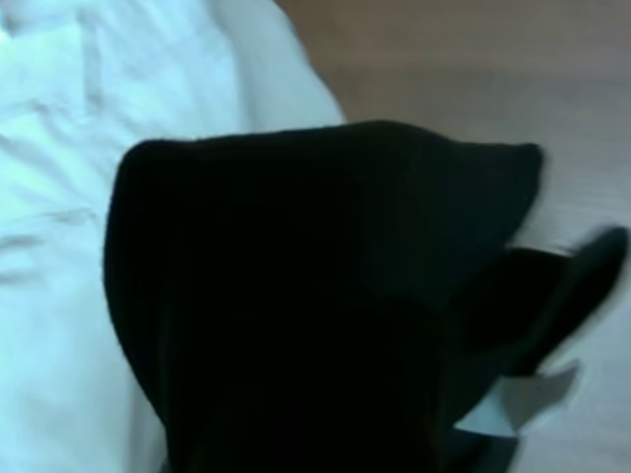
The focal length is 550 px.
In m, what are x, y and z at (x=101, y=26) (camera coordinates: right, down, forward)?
(-0.094, -0.092, 0.235)

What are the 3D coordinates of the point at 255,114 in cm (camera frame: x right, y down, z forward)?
(-2.7, -5.3, 24.1)

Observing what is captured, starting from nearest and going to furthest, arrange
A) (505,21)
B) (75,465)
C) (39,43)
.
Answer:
(75,465) → (39,43) → (505,21)

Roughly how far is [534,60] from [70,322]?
0.833 feet

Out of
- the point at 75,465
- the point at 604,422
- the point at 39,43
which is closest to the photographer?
the point at 75,465

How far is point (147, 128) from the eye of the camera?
22.1 centimetres

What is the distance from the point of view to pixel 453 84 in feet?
0.97

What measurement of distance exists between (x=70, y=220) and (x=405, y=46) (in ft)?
0.63

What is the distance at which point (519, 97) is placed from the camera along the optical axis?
0.29m

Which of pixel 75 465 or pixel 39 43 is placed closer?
pixel 75 465

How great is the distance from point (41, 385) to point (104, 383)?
31 millimetres

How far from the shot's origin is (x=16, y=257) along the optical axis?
0.24 m

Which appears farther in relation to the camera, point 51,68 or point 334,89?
point 334,89

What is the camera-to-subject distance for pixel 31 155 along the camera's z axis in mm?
239

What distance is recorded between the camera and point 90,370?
0.751 ft

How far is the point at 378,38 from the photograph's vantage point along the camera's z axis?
30.4cm

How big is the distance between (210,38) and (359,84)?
0.10 m

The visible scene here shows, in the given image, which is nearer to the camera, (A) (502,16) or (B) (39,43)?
(B) (39,43)

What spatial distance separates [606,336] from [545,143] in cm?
9.4

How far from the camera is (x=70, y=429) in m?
0.23

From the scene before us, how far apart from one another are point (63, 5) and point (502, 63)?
214mm

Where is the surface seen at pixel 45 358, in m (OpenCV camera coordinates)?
(-0.122, 0.055, 0.232)

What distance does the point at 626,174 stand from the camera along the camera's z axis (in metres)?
0.28
